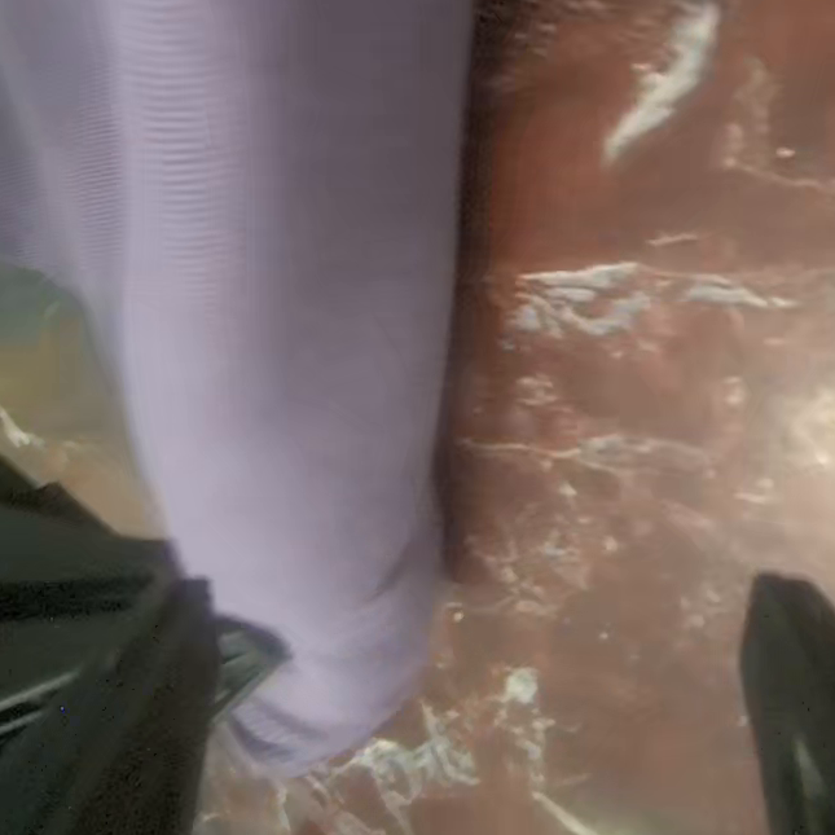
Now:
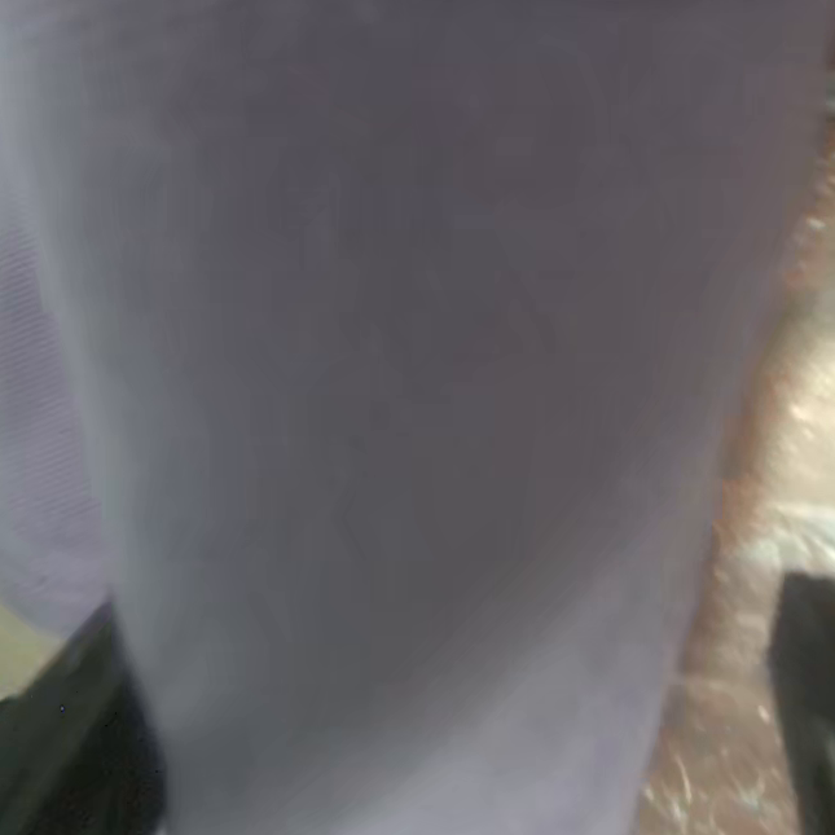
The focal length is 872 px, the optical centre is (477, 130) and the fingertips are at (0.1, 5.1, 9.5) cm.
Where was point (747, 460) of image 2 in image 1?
[509, 237]
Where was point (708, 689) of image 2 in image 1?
[511, 450]
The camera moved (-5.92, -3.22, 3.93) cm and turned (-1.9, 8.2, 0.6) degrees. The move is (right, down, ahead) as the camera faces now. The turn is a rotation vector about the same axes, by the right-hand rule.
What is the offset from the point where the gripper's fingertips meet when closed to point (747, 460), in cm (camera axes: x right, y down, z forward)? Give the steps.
Same point in image 1: (509, 237)
Lens distortion: small
Corrected for the turn = (509, 237) rotated by (1.9, -8.2, -0.6) degrees = (385, 208)
Disparity in x = 385 - 747 = -362 px
Pixels from centre = 385 - 477 = -92 px
Depth = (focal length * move right - pixels from centre * move ahead) / disparity = (872 * (-5.92) - (-92) * 3.93) / (-362) = (-5162.24 - (-361.56)) / (-362) = -4800.68 / (-362) = 13.3 cm
Right of the camera: about 4.1 cm
Down from the camera: about 4.7 cm
From the fingertips = (right, down, depth) - fingertips = (4.1, 4.7, 13.3) - (0.1, 5.1, 9.5) = (4.0, -0.4, 3.8) cm
Would the fingertips close on that exact spot? no
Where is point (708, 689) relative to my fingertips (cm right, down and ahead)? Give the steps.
Same point in image 1: (511, 450)
Lens distortion: small
Corrected for the turn = (511, 450) rotated by (1.9, -8.2, -0.6) degrees = (389, 419)
Disparity in x = 389 - 708 = -319 px
Pixels from centre = 389 - 477 = -88 px
Depth = (focal length * move right - pixels from centre * move ahead) / disparity = (872 * (-5.92) - (-88) * 3.93) / (-319) = (-5162.24 - (-345.84)) / (-319) = -4816.4 / (-319) = 15.1 cm
Right of the camera: about 4.0 cm
Down from the camera: about 9.0 cm
From the fingertips = (right, down, depth) - fingertips = (4.0, 9.0, 15.1) - (0.1, 5.1, 9.5) = (3.9, 3.9, 5.6) cm
Would the fingertips close on that exact spot? no
